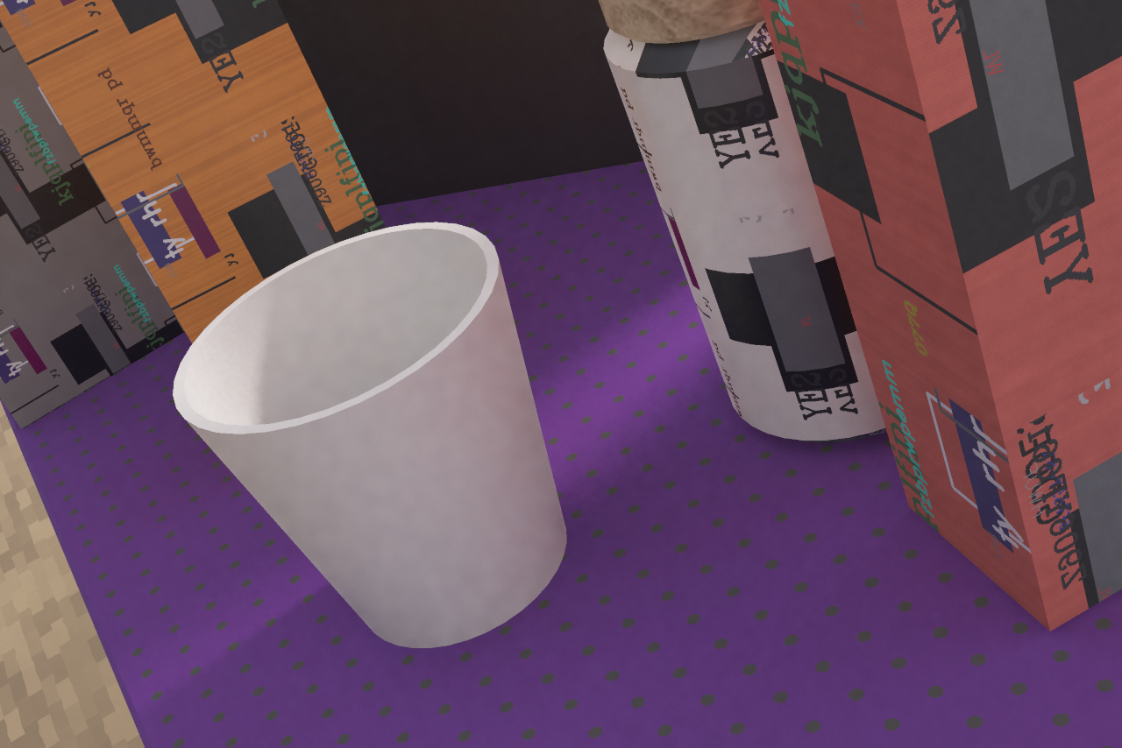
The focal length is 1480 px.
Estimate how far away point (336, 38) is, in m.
0.58
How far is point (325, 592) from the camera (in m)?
0.42
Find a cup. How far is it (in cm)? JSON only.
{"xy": [401, 456], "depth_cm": 34.0}
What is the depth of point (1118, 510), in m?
0.31
